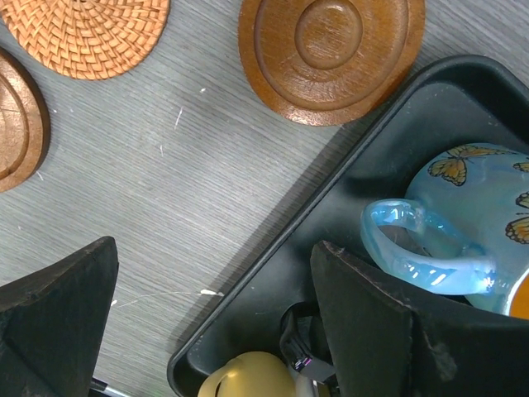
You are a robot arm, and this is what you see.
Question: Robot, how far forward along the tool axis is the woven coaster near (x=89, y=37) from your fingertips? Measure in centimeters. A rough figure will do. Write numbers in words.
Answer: Fourteen centimetres.

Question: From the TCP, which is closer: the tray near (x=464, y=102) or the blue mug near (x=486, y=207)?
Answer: The blue mug.

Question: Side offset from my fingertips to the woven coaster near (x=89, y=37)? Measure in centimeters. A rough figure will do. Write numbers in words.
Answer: Eight centimetres to the left.

